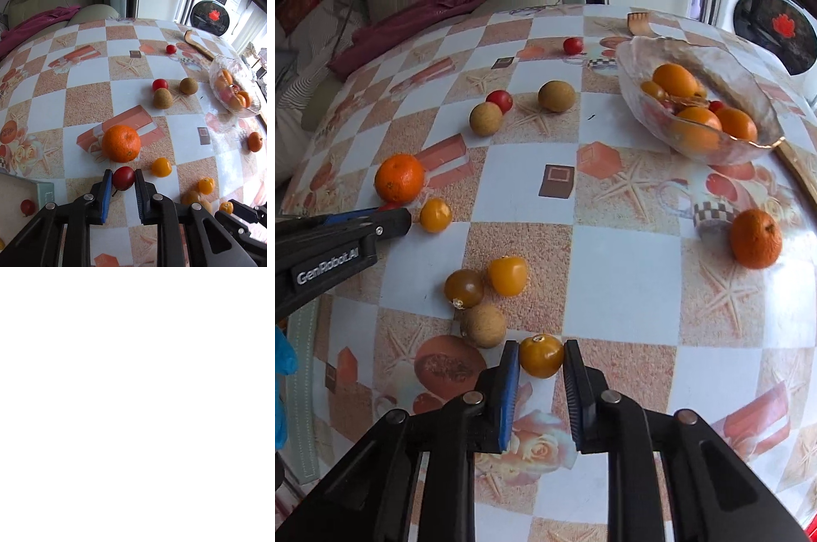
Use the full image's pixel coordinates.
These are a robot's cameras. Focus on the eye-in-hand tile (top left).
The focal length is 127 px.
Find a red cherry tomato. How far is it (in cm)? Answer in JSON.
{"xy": [123, 181], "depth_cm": 10.6}
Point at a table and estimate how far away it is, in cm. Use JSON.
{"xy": [85, 103], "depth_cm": 15.9}
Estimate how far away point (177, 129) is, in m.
0.151
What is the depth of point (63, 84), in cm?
16.7
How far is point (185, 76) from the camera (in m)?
0.177
